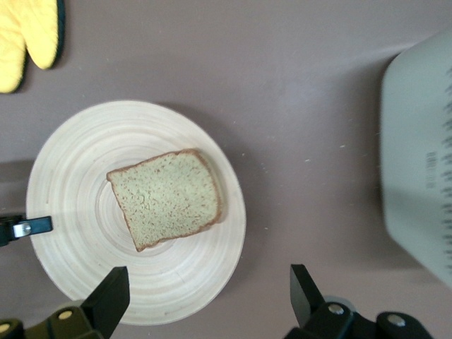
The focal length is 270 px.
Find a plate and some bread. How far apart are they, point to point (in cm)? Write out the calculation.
Plate: at (78, 170), depth ≈ 36.5 cm
Bread: at (167, 197), depth ≈ 34.2 cm
Difference in the image plane ≈ 12.9 cm
Depth difference = 36.5 - 34.2 = 2.3 cm
Distance = sqrt(difference in the image plane^2 + depth difference^2) = sqrt(12.9^2 + 2.3^2) = 13.1 cm
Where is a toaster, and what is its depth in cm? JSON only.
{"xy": [421, 183], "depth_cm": 24.1}
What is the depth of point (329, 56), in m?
0.33
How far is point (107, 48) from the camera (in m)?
0.36
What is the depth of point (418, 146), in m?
0.24
